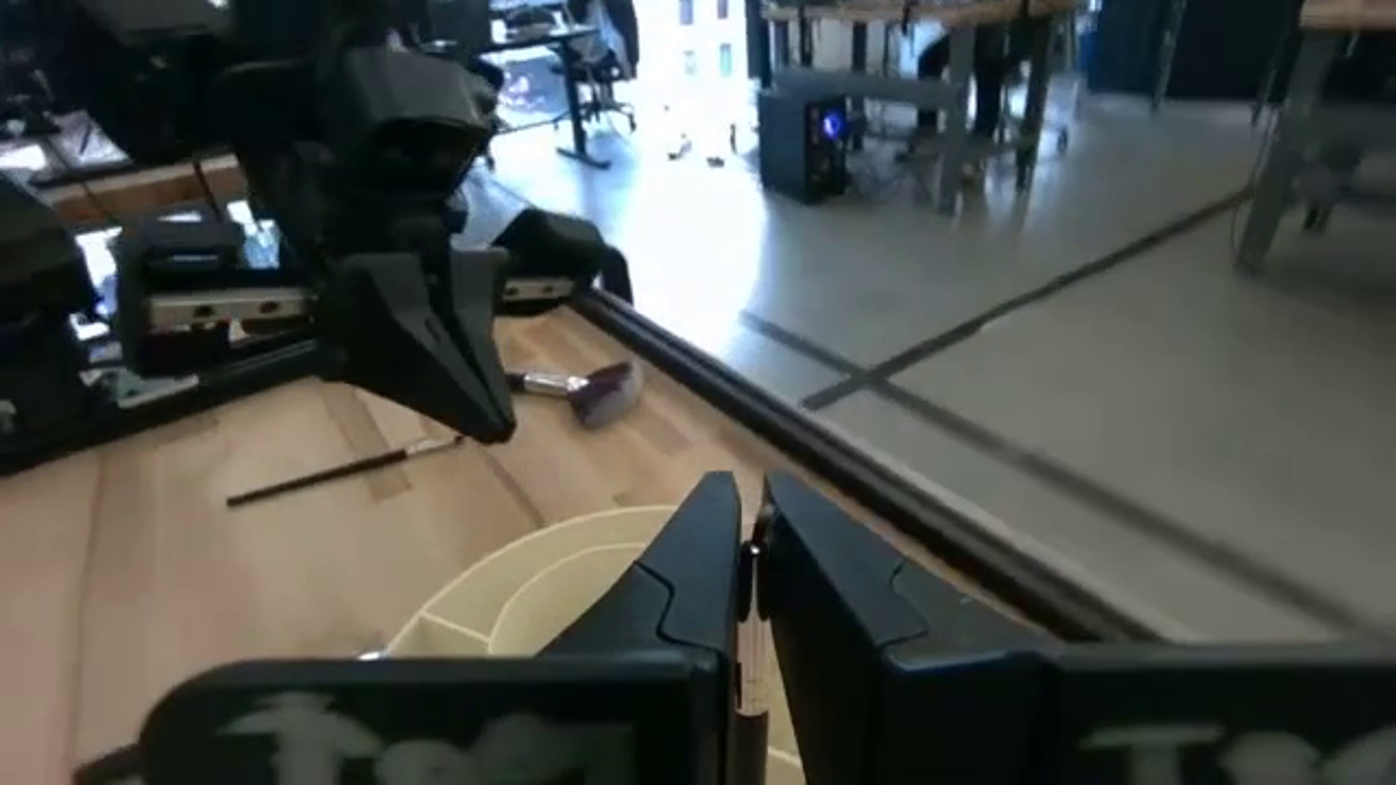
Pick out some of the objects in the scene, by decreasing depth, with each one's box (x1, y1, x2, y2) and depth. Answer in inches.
1. black desk: [423, 24, 611, 170]; 164.5 in
2. black computer tower: [757, 89, 849, 205]; 127.9 in
3. wooden workbench: [0, 312, 807, 785]; 14.8 in
4. beige divided plate: [386, 506, 803, 785]; 7.3 in

